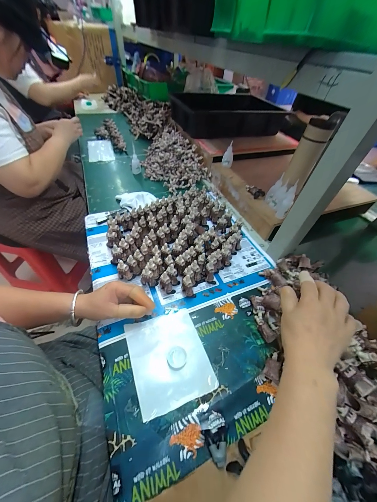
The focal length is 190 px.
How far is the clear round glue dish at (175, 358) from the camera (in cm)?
32.3
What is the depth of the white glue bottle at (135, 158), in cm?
71.4
